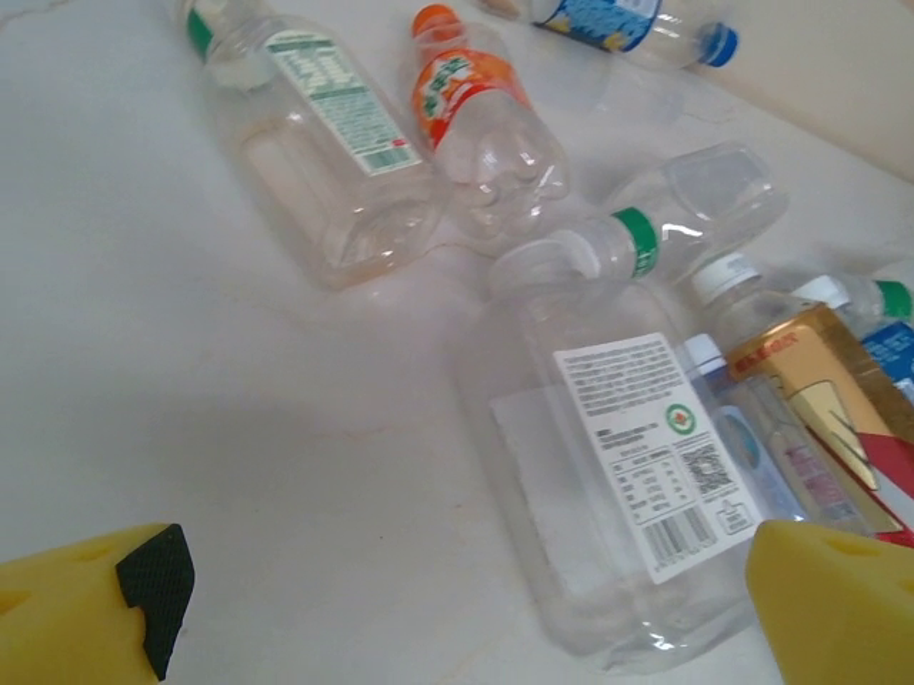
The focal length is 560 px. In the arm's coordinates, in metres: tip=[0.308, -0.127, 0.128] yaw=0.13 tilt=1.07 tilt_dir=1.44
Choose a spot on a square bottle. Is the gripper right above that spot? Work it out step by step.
Square bottle: at (629, 471)
Spot straight below the gripper: (321, 621)
Error right in the picture ≈ 0.090 m
Error up in the picture ≈ 0.046 m
Picture right, in the arm's axes = (cos(yaw), sin(yaw)) = (cos(0.13), sin(0.13)) = (0.992, 0.130)
Picture up, in the arm's axes = (-sin(yaw), cos(yaw)) = (-0.130, 0.992)
Move = error right · picture right + error up · picture up = 0.090 · (0.992, 0.130) + 0.046 · (-0.130, 0.992) = (0.083, 0.057) m
Target = tip + move = (0.308, -0.127) + (0.083, 0.057) = (0.391, -0.070) m
Distance to move = √(0.083² + 0.057²) = 0.101 m
Lined up (within 0.02 m)? 0.101 ≥ 0.02, so no
